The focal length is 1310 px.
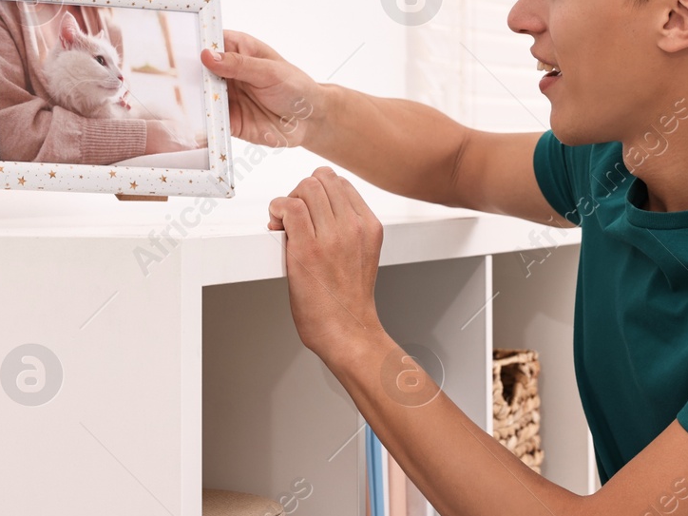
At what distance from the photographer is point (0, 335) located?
96 centimetres

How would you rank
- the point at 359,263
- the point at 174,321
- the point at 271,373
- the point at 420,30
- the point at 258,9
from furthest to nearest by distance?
the point at 420,30
the point at 258,9
the point at 271,373
the point at 359,263
the point at 174,321

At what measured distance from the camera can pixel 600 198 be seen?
1.30m

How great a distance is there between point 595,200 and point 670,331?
7.5 inches

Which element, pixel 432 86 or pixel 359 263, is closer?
pixel 359 263

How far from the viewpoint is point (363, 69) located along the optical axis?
75.3 inches

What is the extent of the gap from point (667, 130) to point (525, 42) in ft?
3.80

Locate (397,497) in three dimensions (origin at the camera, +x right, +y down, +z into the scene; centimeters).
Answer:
(6, 26, 146)

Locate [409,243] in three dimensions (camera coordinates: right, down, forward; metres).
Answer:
(0.06, -0.01, 1.21)

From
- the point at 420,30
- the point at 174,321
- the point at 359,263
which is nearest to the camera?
the point at 174,321

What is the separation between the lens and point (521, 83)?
227cm

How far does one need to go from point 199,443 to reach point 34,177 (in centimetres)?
28

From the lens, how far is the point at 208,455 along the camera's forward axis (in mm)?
1310

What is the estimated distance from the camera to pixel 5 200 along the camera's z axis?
4.48 feet

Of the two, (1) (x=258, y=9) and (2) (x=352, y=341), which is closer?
(2) (x=352, y=341)

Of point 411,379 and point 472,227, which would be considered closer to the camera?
point 411,379

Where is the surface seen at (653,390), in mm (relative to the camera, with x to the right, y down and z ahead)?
(264, 113, 1165)

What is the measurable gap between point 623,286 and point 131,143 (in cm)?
47

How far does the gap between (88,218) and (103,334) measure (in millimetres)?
508

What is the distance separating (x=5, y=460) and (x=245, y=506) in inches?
10.9

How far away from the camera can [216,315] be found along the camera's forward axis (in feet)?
4.37

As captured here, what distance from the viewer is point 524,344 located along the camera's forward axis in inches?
68.7

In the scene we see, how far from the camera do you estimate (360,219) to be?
108 centimetres
